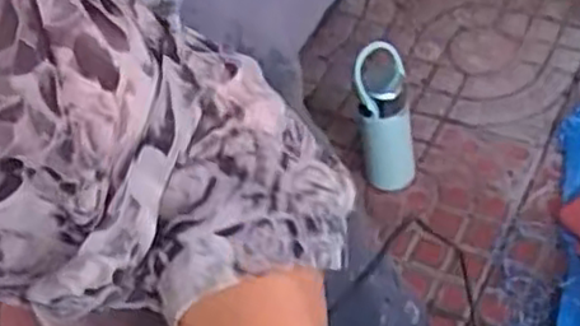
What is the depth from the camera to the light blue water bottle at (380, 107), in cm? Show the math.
Edges: (375, 40), (391, 193)
True size parallel to the image plane ≈ 16.7 cm
Apparent size = sqrt((391 - 375)^2 + (193 - 40)^2) = 154 px
Focal length ≈ 850 px
Distance from the camera = focal length * true size / apparent size = 850 * 16.7 / 154 = 92.2 cm
